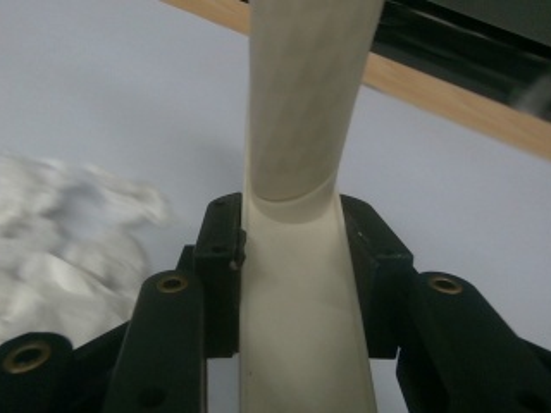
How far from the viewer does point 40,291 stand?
172 millimetres

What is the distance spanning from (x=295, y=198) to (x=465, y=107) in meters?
0.353

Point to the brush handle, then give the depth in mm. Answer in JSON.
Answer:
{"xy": [307, 112], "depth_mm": 70}

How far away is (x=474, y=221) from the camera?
26.3 centimetres

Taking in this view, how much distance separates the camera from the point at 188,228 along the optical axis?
21.2 centimetres

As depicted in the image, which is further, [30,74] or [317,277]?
[30,74]

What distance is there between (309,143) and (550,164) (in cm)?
32.5

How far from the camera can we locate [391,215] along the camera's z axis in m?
0.250

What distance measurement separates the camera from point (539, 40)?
1367mm

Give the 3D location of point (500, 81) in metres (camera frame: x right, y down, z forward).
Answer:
(0.977, -0.546, 1.698)

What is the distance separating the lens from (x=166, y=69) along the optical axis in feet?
0.960

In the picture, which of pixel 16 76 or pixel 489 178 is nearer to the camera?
pixel 16 76

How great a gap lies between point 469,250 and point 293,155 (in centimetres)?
20.9

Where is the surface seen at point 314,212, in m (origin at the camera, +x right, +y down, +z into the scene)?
(0.009, 0.002, 0.094)

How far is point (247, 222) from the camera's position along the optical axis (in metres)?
0.094

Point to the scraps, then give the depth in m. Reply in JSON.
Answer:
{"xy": [30, 248], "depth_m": 0.184}

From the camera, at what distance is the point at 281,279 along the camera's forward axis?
0.278ft

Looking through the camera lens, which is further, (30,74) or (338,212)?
(30,74)

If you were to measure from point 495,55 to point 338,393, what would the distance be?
7.078ft
